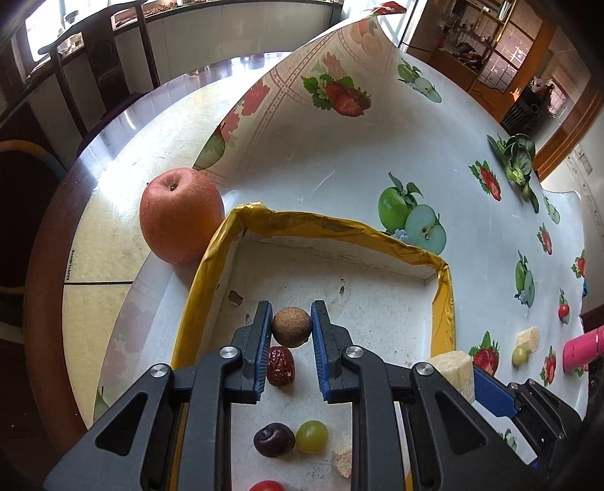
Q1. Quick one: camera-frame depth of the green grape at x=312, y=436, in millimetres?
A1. The camera is separated from the green grape at x=312, y=436 by 120 mm.

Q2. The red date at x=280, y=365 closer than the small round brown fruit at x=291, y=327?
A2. no

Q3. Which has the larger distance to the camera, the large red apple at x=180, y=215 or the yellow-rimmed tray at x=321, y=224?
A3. As for the large red apple at x=180, y=215 and the yellow-rimmed tray at x=321, y=224, the farther away is the yellow-rimmed tray.

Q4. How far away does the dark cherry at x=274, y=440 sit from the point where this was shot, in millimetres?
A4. The dark cherry at x=274, y=440 has a depth from the camera of 114 mm.

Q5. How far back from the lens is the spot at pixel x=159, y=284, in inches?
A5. The estimated depth of the spot at pixel x=159, y=284 from the camera is 6.8 in.

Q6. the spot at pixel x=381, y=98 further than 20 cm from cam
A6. yes

